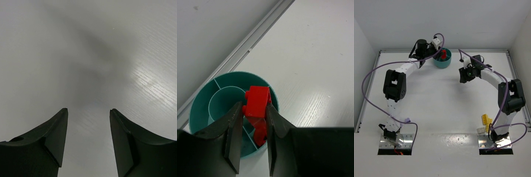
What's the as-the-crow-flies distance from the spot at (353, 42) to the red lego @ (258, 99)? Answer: 15.2 inches
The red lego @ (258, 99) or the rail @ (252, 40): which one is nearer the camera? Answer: The red lego
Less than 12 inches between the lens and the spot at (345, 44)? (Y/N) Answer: N
